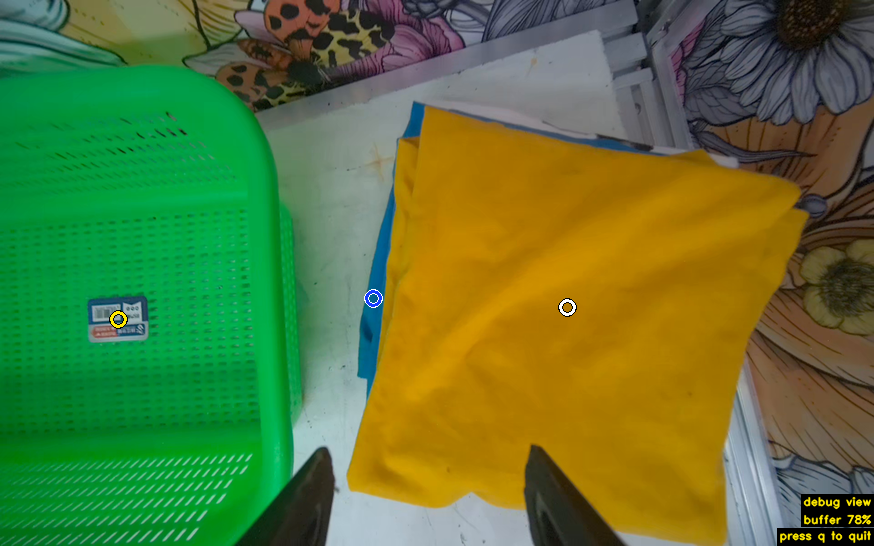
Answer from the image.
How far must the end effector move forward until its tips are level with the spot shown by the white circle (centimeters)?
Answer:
9.3 centimetres
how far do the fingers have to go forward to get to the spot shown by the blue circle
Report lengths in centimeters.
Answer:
13.0 centimetres
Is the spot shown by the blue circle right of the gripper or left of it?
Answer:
left
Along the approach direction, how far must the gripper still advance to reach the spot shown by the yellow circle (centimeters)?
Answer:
16.1 centimetres
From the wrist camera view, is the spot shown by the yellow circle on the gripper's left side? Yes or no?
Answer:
yes
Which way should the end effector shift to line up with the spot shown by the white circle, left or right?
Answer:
right
